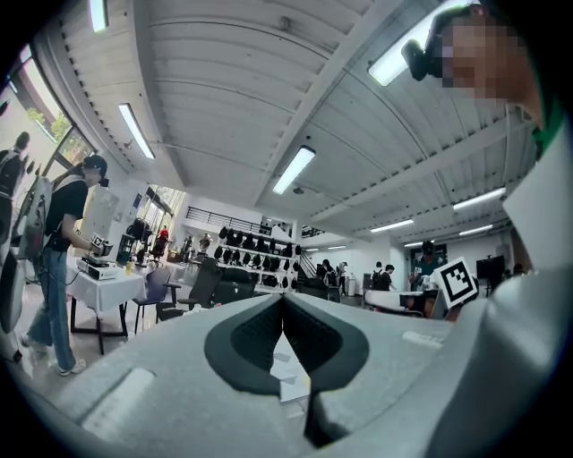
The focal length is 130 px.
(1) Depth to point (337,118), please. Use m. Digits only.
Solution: 1.32
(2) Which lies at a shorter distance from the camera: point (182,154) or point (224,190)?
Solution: point (182,154)
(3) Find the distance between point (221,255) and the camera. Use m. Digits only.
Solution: 2.68
